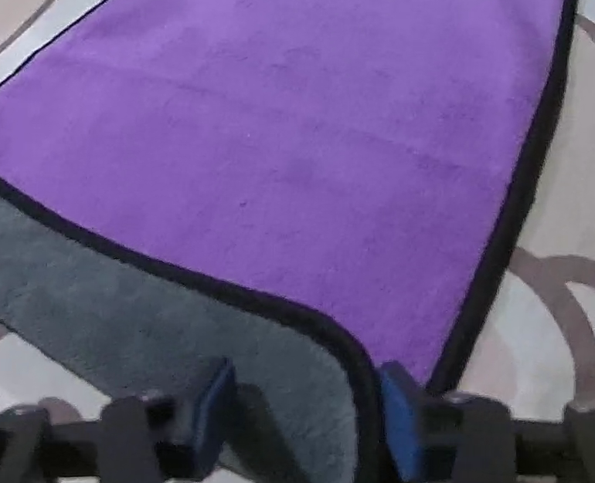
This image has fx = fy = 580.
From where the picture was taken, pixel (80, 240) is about 0.217 meters away.
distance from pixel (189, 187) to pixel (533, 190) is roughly 0.139 meters
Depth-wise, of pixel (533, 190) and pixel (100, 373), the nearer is pixel (100, 373).
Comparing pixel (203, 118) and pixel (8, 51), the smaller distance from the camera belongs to pixel (203, 118).
